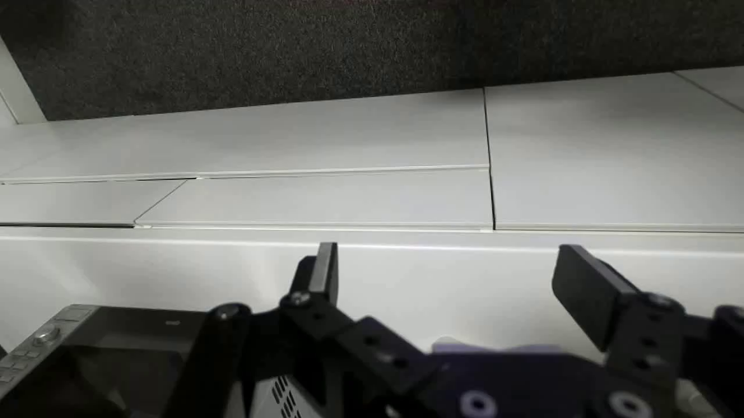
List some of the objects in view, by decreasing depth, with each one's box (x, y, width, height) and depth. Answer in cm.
white cabinet: [0, 118, 126, 64]; 129.3 cm
white cabinet: [677, 66, 67, 43]; 98.2 cm
white cabinet: [5, 89, 483, 93]; 92.0 cm
white cabinet: [0, 181, 183, 44]; 78.2 cm
white cabinet: [487, 74, 257, 158]; 68.4 cm
silver microwave oven: [0, 305, 316, 113]; 63.5 cm
white cabinet: [137, 169, 355, 60]; 63.0 cm

